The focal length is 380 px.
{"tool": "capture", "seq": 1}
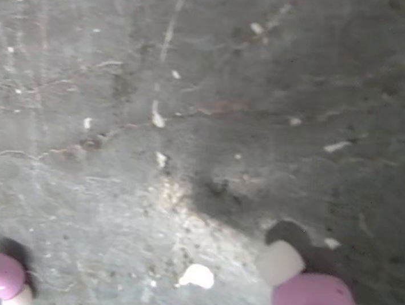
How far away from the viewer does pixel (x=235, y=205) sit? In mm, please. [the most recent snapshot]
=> about 120mm
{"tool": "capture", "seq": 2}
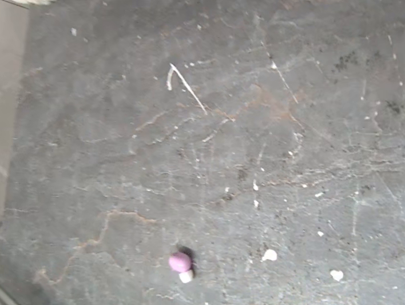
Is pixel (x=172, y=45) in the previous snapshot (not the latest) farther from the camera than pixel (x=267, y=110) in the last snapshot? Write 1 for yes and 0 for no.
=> 0
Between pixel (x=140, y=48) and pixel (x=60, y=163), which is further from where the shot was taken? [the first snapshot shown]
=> pixel (x=60, y=163)
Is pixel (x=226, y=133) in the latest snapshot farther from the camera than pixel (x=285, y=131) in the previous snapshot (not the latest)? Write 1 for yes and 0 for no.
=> 1
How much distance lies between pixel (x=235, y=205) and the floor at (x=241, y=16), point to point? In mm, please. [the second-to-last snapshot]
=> about 52mm
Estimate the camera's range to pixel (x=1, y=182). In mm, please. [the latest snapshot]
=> about 686mm
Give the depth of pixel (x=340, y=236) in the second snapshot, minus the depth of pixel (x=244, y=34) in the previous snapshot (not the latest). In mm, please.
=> 176mm
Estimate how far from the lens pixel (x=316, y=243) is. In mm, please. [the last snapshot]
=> about 292mm
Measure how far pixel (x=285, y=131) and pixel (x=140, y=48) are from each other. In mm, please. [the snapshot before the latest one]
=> about 50mm
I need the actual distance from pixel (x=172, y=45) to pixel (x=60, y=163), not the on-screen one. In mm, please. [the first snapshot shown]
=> about 64mm
